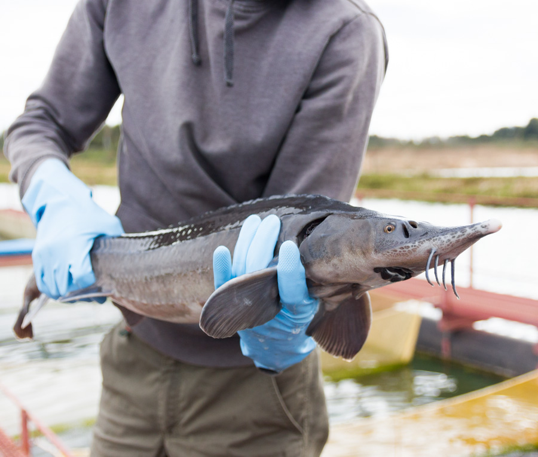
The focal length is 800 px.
Looking at this photo, what's the depth of the blue rubber glove near (x=292, y=293)? (in m) Tell me briefly.
1.11 m.
will need to grip the blue rubber glove near (x=292, y=293), how wide is it
(in m) Tell me briefly.
Looks like 0.13 m.
Quick one: depth of the hoodie sleeve near (x=333, y=114)? (in m) Tell me briefly.
I'd say 1.27 m.
